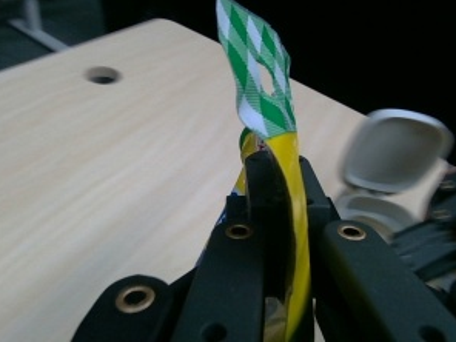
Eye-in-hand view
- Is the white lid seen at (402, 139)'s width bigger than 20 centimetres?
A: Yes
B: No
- B
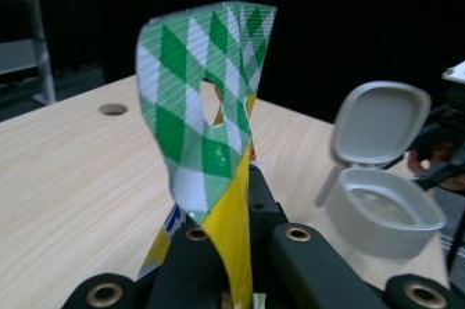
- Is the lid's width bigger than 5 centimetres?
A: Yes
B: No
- A
